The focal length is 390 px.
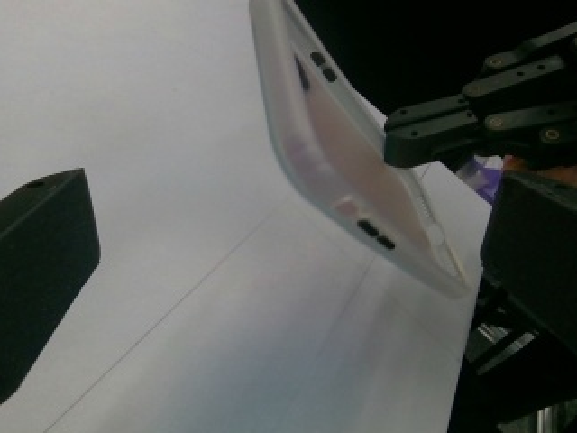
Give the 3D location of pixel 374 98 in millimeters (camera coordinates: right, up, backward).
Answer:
(127, 177, -596)

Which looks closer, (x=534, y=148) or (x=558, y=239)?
(x=558, y=239)

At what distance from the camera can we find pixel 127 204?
0.850 ft

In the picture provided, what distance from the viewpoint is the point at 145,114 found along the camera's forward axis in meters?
0.312

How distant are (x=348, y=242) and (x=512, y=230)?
26.4 cm

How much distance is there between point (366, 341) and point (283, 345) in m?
0.072

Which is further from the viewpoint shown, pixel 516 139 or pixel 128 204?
pixel 128 204

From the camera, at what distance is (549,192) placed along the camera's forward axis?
7.7 centimetres

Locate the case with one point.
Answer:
(352, 154)

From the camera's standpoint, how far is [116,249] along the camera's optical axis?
238 mm

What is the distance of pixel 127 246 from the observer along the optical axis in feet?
0.797

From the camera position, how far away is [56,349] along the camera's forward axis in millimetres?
193

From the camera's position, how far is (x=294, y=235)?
1.048 ft

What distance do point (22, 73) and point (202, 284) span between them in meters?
0.206

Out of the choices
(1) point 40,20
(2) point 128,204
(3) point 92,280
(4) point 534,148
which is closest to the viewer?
(4) point 534,148

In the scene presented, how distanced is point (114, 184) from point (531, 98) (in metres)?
0.249

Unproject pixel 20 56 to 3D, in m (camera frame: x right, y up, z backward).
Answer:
(-0.203, 0.121, -0.282)

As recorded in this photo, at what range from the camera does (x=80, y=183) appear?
0.262ft
